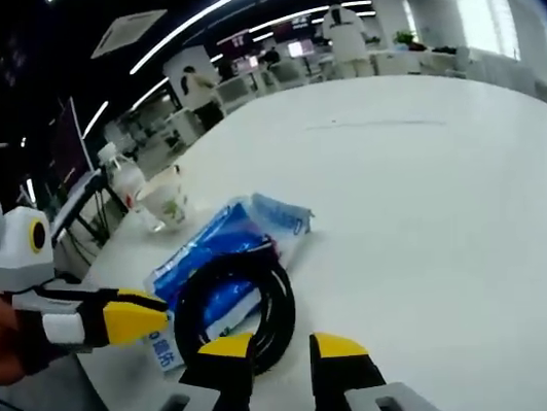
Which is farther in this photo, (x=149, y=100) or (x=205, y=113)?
(x=149, y=100)

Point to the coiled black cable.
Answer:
(236, 305)

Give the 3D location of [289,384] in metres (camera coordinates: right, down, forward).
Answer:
(0.011, 0.125, 0.115)

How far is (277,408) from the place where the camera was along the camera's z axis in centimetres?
10.2

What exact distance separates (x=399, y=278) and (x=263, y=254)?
0.380ft

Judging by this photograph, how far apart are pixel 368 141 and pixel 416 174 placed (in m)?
0.118

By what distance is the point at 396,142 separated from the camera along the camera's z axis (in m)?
0.298

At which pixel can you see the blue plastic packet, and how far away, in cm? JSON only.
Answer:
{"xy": [211, 246], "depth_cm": 21.3}

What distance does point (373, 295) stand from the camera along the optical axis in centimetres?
14.6

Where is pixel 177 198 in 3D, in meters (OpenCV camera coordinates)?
(-0.140, -0.013, 0.296)

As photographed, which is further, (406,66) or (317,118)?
(406,66)

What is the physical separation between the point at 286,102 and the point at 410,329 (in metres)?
0.769

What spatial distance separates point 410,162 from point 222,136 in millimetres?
547

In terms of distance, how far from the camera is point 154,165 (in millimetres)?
3675

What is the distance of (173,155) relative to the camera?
143.56 inches

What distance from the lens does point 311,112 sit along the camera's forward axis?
0.533 metres

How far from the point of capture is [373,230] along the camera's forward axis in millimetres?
193

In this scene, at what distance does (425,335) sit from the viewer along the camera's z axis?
0.105m
